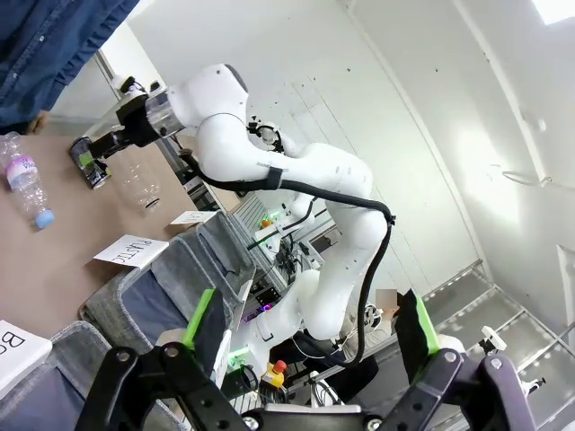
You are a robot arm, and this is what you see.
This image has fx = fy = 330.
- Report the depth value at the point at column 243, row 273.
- It's roughly 0.987m from the lens.
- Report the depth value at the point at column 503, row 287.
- It's roughly 3.100m from the lens.
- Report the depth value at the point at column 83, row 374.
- It's roughly 0.364m from the lens.
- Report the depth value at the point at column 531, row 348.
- It's roughly 2.199m from the lens.
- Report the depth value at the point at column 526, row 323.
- It's roughly 2.465m from the lens.
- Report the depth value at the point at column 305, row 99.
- It's roughly 3.381m from the lens.
